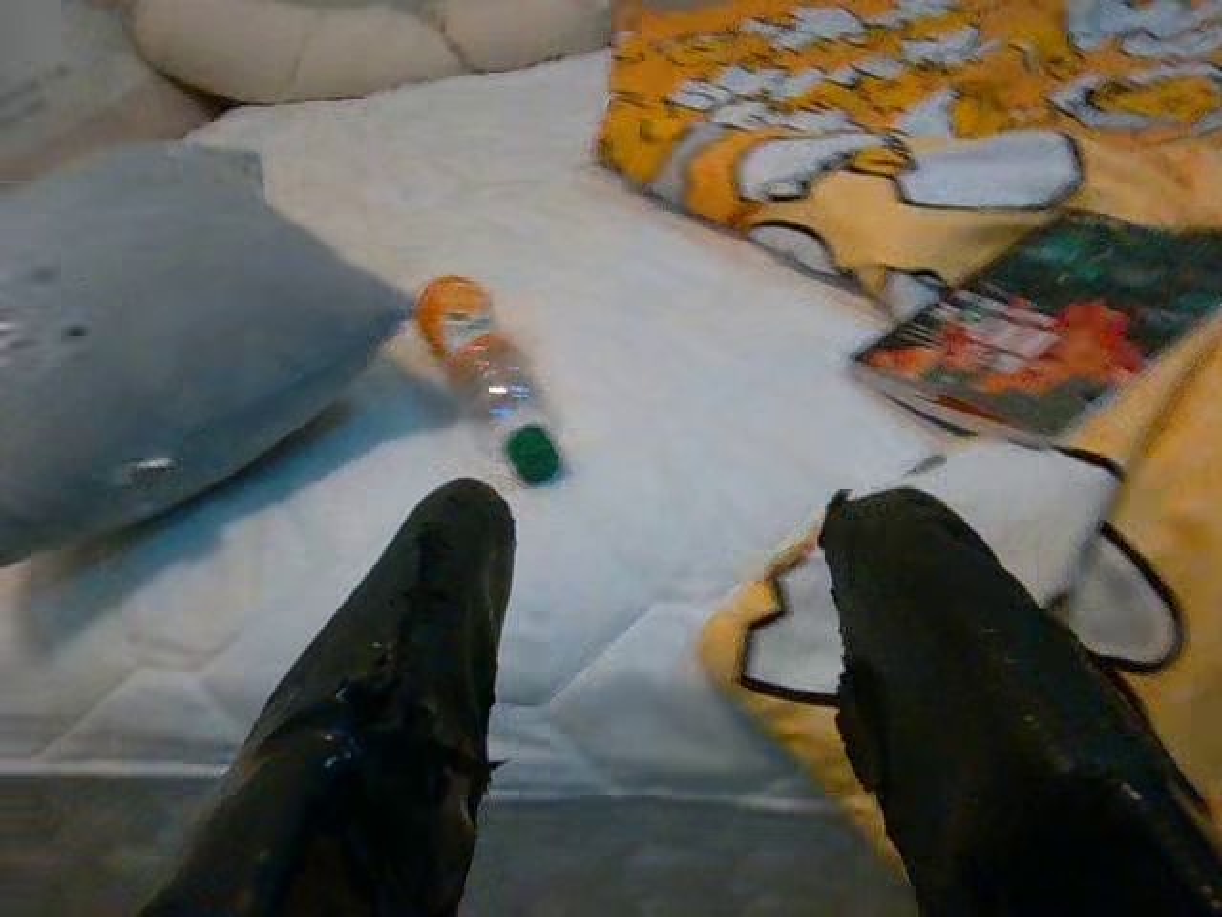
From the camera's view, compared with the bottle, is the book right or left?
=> Right
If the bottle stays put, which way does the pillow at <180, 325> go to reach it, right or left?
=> Right
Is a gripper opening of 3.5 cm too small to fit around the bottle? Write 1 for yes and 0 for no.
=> 1
